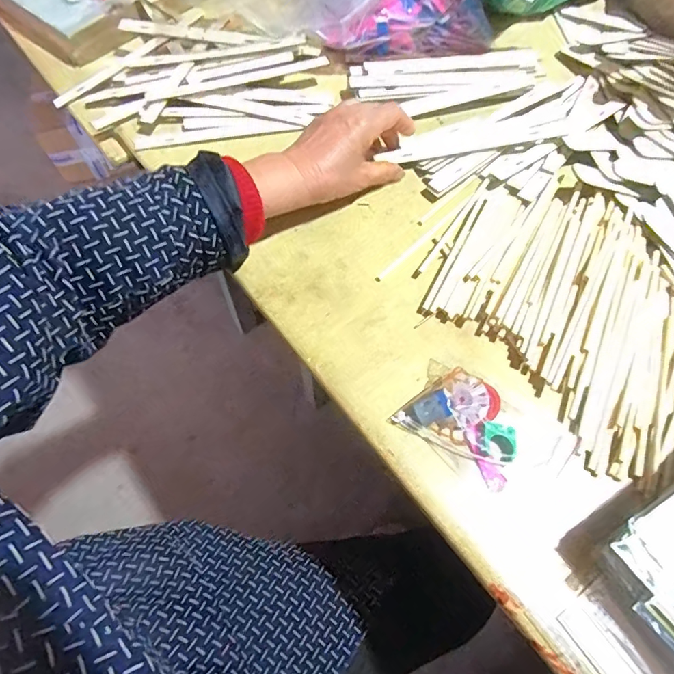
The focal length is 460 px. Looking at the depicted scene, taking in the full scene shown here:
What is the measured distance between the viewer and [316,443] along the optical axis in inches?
42.27

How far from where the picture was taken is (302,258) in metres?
0.42

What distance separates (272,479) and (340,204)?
2.545ft

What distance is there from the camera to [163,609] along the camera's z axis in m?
0.39

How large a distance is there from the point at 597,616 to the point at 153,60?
65.4cm

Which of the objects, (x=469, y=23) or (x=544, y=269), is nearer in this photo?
(x=544, y=269)

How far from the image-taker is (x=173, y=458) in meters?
1.08

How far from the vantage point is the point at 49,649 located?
0.17 m

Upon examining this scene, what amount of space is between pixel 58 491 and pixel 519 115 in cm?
111.6

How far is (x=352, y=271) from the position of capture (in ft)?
1.36

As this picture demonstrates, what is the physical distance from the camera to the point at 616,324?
36.9cm

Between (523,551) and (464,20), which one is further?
(464,20)

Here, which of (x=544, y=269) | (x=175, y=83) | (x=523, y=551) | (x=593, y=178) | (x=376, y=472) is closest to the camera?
(x=523, y=551)

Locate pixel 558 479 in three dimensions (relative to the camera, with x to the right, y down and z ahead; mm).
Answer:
(159, 102, 331)

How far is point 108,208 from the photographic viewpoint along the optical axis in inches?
12.64

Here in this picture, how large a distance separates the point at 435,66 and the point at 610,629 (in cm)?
54.4

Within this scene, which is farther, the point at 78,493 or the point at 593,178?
the point at 78,493

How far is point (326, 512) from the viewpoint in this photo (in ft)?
3.27

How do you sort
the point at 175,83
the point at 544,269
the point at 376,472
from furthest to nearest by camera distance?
the point at 376,472 → the point at 175,83 → the point at 544,269

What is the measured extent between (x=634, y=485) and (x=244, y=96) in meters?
0.51

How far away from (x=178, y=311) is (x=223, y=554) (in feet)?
2.81

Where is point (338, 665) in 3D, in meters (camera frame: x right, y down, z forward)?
(0.001, 0.310, 0.435)

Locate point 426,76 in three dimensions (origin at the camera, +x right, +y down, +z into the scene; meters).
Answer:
(0.100, -0.289, 0.512)
